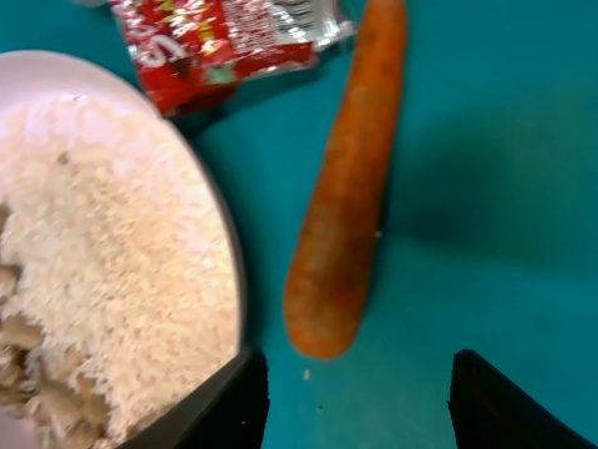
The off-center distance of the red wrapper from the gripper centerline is 2 inches to the left.
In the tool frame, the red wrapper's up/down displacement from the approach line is 3 inches up.
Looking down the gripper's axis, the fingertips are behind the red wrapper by 3 inches.
